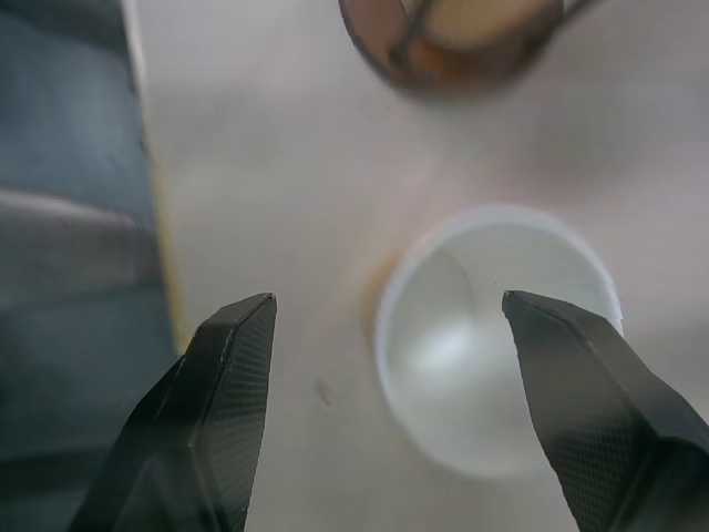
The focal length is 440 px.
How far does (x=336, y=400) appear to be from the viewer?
0.194 metres

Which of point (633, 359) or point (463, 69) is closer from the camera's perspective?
point (633, 359)

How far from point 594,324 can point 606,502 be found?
0.028m

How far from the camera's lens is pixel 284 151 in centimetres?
19.9

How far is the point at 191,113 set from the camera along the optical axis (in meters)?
0.192

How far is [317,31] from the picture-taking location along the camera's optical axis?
19.7 cm

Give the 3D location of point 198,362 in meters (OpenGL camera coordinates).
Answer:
(-0.024, -0.015, -0.068)

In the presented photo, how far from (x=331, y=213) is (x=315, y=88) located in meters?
0.057

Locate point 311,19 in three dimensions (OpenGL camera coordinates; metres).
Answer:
(-0.017, 0.112, -0.196)

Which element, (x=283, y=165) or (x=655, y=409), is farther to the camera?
(x=283, y=165)

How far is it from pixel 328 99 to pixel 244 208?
0.063 m

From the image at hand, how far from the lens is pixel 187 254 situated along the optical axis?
0.638ft

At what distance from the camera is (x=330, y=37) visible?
0.198 m

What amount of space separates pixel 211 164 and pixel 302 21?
0.077 meters

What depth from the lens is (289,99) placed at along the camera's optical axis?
0.648 ft

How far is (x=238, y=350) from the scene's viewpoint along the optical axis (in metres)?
0.074

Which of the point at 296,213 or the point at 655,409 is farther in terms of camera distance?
the point at 296,213

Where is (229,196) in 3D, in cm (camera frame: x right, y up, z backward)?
(-5.3, 3.1, -19.6)

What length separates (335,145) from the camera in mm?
202

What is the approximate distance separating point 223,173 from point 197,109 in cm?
3.0
